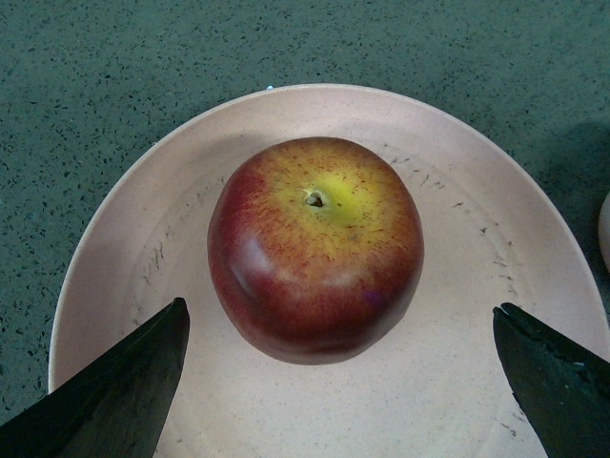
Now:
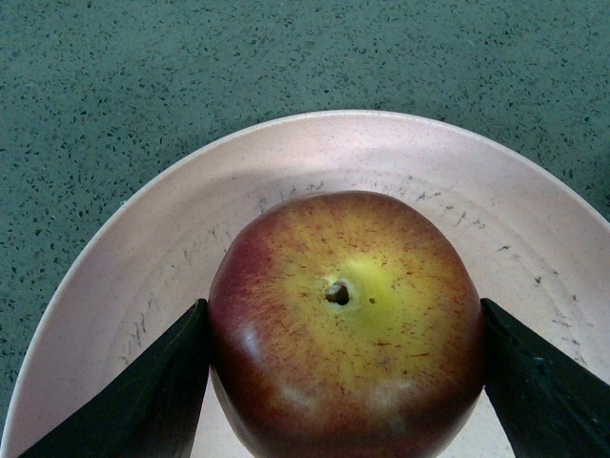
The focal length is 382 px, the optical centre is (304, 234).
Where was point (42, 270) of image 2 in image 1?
[70, 206]
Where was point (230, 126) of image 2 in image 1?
[235, 96]
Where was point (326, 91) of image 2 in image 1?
[318, 73]
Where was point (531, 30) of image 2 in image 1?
[486, 37]
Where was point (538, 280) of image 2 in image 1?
[483, 230]
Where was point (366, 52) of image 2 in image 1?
[352, 45]
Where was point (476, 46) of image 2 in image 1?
[442, 47]
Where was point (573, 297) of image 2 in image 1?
[509, 243]
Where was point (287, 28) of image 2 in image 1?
[286, 19]
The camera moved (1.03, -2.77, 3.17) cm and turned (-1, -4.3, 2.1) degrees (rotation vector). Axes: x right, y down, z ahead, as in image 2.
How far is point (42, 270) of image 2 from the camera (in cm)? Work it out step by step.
Same point in image 1: (70, 206)
Lens distortion: small
With the camera's turn undone = (70, 206) rotated by (1, 4.3, -2.1) degrees = (107, 208)
Shift in x = 107 - 42 = 65 px
Pixels from centre = 107 - 304 = -197 px
Depth = (focal length * move right - pixels from centre * move ahead) / shift = (382 * 1.03 - (-197) * 3.17) / 65 = (393.46 - (-624.49)) / 65 = 1017.95 / 65 = 15.7 cm
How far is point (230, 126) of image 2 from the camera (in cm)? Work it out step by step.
Same point in image 1: (235, 96)
Lens distortion: small
With the camera's turn undone = (235, 96) rotated by (1, 4.3, -2.1) degrees = (259, 92)
Shift in y = 92 - 126 = -34 px
Pixels from centre = 92 - 234 = -142 px
Depth = (focal length * move down - pixels from centre * move ahead) / shift = (382 * (-2.77) - (-142) * 3.17) / (-34) = (-1058.14 - (-450.14)) / (-34) = -608 / (-34) = 17.9 cm
